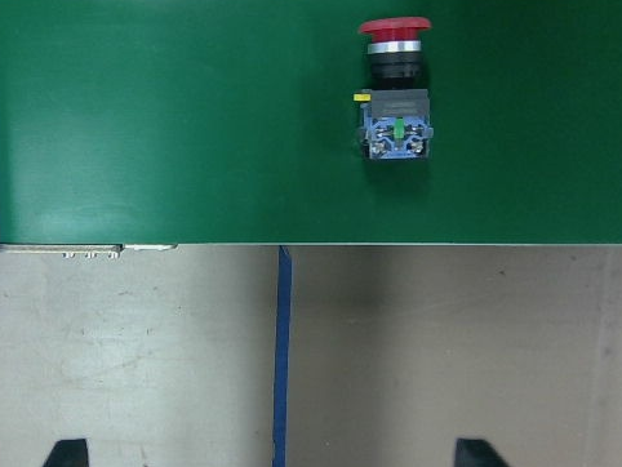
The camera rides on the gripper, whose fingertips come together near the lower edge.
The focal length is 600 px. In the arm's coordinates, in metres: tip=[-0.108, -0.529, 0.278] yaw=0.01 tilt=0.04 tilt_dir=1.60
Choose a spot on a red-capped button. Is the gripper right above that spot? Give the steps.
Red-capped button: pixel (403, 27)
Where the gripper would land: (250, 283)
Offset right in the image ≈ 0.089 m
Offset up in the image ≈ 0.161 m
Image right, in the arm's axes = (cos(yaw), sin(yaw)) = (cos(0.01), sin(0.01)) = (1.000, 0.010)
Image up, in the arm's axes = (-sin(yaw), cos(yaw)) = (-0.010, 1.000)
Move = offset right × image right + offset up × image up = 0.089 × (1.000, 0.010) + 0.161 × (-0.010, 1.000) = (0.087, 0.162) m
Target = tip + move = (-0.108, -0.529) + (0.087, 0.162) = (-0.021, -0.367) m
Distance to move = √(0.087² + 0.162²) = 0.184 m
Lined up (within 0.02 m)? 0.184 ≥ 0.02, so no
